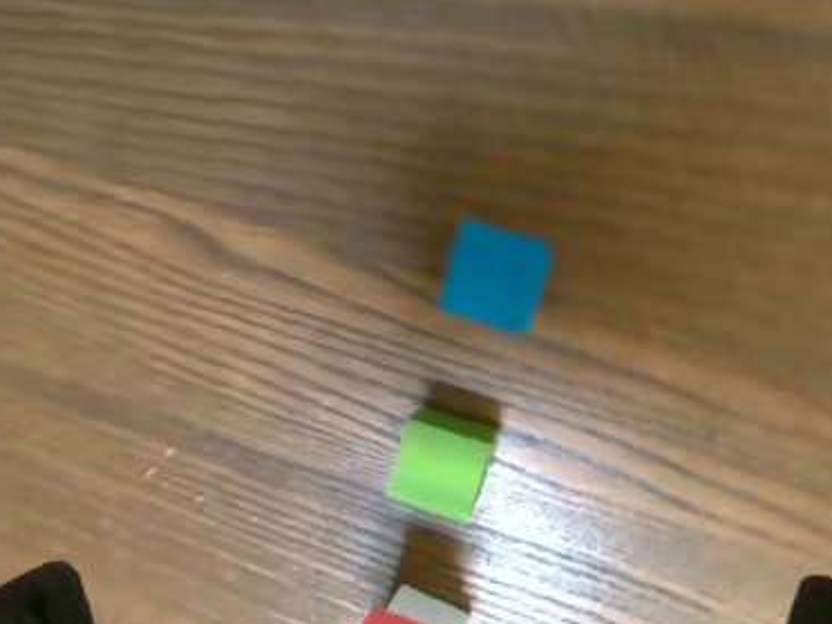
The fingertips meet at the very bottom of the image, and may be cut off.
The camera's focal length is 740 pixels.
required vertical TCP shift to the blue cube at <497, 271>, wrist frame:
up: 4 mm
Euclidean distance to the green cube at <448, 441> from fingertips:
115 mm
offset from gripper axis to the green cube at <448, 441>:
right: 2 mm, then down: 42 mm
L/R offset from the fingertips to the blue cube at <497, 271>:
right: 16 mm
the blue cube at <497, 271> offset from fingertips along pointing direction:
124 mm
